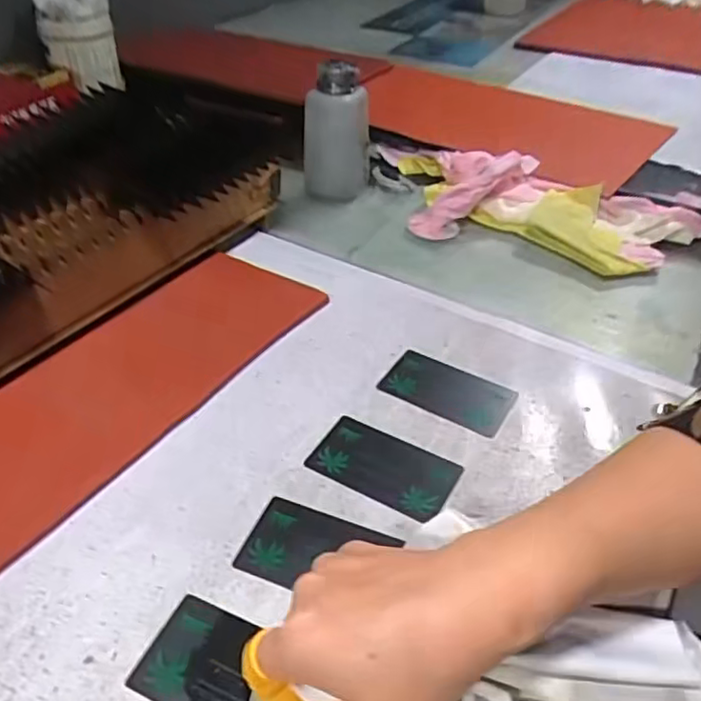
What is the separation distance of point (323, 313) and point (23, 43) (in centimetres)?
69.1

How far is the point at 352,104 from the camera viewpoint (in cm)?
60.2

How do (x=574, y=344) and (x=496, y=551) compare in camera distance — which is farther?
(x=574, y=344)

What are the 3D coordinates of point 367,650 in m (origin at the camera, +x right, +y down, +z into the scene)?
(0.006, 0.110, 0.233)

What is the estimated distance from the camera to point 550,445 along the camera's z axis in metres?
0.400

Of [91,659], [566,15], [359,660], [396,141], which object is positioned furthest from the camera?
[566,15]

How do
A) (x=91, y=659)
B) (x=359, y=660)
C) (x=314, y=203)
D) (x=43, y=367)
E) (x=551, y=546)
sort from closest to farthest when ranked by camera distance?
(x=359, y=660) → (x=551, y=546) → (x=91, y=659) → (x=43, y=367) → (x=314, y=203)

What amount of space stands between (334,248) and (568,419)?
0.897 ft

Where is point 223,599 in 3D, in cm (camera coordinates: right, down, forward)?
(-6.4, 12.6, 32.0)

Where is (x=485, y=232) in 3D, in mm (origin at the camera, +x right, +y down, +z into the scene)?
(130, -114, 614)

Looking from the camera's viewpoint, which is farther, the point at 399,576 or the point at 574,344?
the point at 574,344

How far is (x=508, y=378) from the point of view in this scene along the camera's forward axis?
448mm

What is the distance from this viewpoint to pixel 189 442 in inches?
15.62

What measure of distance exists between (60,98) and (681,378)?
83.4cm

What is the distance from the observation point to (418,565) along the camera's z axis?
265 mm

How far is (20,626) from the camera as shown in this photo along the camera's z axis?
30.9 cm

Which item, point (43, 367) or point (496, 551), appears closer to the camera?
point (496, 551)

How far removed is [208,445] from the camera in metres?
0.396

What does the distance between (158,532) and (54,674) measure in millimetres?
81

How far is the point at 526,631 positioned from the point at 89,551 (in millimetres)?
228

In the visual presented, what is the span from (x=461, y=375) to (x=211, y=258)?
9.42 inches

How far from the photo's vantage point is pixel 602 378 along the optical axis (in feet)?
1.466

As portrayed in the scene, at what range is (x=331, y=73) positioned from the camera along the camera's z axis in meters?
0.600
